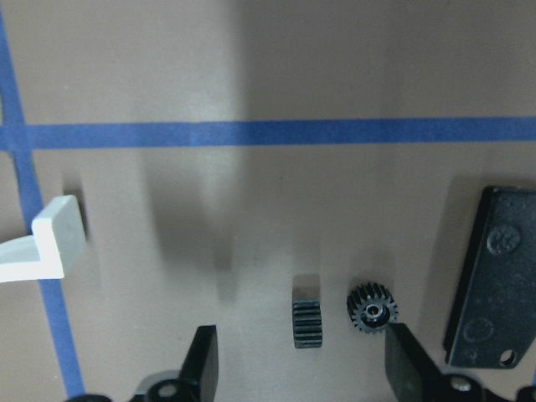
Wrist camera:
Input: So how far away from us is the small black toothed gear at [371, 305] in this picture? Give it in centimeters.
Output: 18.2cm
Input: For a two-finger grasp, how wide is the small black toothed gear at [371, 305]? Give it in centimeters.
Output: 2.2cm
